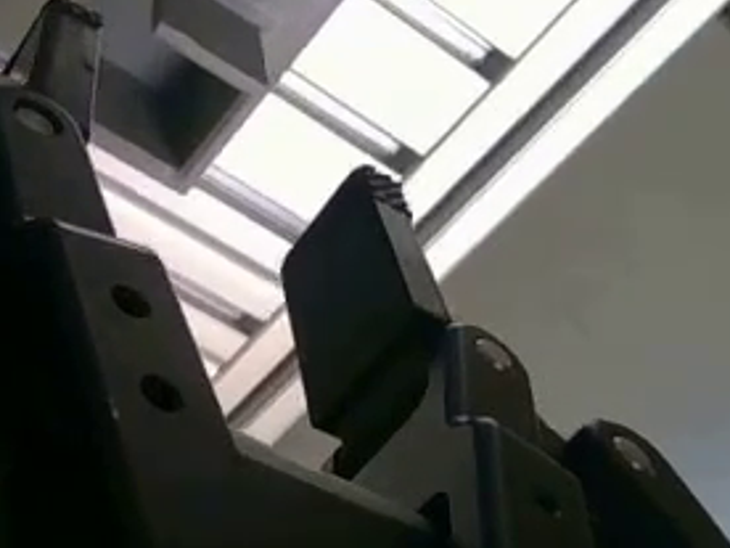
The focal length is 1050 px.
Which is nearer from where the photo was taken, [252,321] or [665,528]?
[665,528]

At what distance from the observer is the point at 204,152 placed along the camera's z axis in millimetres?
264

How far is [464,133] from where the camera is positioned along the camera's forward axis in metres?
0.33

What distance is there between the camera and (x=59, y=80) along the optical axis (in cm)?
12.1

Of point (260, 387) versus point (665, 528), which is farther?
point (260, 387)

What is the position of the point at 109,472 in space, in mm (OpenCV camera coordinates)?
(-17, 13, 69)

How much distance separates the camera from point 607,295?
1495 mm

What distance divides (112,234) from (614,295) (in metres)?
1.45

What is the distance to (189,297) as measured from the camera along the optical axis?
34.8 cm

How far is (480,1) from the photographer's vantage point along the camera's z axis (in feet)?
0.98

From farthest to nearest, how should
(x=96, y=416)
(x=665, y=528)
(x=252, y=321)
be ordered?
1. (x=252, y=321)
2. (x=665, y=528)
3. (x=96, y=416)

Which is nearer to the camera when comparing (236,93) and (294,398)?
(236,93)

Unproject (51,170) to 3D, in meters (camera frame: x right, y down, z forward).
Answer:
(-0.030, -0.010, 0.097)

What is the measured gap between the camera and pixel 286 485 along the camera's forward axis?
86mm

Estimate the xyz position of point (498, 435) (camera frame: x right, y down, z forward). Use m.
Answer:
(0.012, 0.015, 0.102)

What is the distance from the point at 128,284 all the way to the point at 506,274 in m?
1.38

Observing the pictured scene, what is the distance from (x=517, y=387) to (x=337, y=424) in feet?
0.08

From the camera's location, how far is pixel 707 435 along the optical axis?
5.572 ft

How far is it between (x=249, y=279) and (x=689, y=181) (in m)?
1.15

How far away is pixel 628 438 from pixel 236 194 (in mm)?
218

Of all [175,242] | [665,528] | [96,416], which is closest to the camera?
[96,416]

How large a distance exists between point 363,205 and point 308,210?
18.7cm

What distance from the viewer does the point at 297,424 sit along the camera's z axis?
388 millimetres
